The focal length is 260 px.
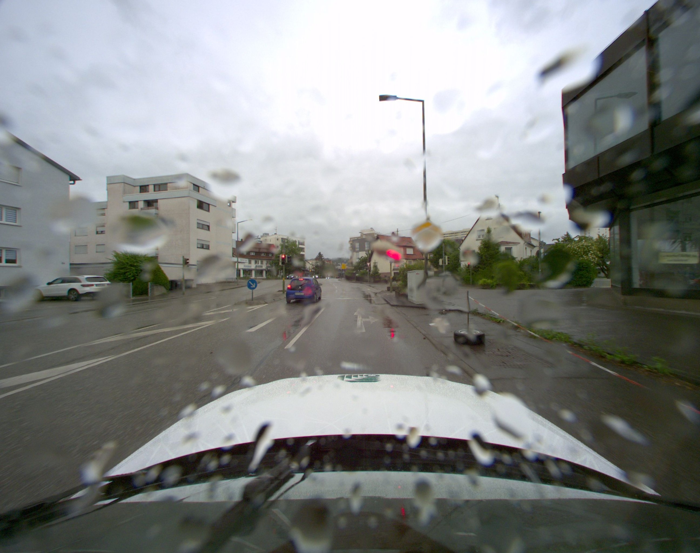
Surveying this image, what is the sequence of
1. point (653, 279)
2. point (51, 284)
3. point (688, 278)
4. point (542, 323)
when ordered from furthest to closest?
point (51, 284) > point (653, 279) > point (688, 278) > point (542, 323)

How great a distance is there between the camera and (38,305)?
576 inches

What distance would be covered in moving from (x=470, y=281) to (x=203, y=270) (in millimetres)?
37438

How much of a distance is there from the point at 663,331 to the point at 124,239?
50.5m

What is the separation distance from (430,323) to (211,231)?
4016 cm

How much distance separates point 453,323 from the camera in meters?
7.57

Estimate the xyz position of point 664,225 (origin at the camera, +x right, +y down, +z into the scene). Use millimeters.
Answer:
(8301, -1305, 7023)

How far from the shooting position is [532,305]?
30.5 ft

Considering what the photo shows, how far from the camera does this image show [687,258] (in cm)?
659

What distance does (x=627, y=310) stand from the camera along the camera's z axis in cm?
727

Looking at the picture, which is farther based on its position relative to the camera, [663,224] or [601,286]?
[601,286]

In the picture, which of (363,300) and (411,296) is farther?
(363,300)

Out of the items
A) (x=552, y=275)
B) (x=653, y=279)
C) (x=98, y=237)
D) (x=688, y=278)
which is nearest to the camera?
(x=688, y=278)

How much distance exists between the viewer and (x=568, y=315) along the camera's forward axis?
288 inches

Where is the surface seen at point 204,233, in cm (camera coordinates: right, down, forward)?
(-2169, -595, 3785)

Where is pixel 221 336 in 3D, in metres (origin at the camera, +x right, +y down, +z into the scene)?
(-3.33, 1.53, 6.56)

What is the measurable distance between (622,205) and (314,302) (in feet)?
41.7

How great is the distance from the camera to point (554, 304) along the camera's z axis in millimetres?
9228

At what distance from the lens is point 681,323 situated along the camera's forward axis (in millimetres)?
5636

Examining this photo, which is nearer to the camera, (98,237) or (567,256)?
(567,256)

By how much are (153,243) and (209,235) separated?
721 centimetres

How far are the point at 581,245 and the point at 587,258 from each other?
5.23 feet

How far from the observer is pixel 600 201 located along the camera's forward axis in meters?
8.19
